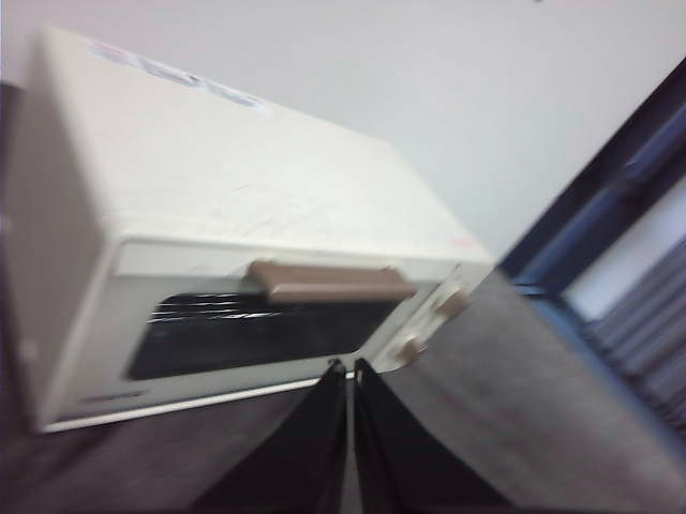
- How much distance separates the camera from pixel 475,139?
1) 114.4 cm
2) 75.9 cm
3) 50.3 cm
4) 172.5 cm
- 1
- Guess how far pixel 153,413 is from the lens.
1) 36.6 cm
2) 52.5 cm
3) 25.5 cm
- 1
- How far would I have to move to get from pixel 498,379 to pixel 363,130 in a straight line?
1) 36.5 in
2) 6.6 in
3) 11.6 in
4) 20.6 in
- 4
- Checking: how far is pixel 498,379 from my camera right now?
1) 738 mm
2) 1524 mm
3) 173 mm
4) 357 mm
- 1
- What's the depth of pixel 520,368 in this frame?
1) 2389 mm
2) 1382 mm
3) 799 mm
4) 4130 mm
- 3
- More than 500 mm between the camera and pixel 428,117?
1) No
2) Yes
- 2
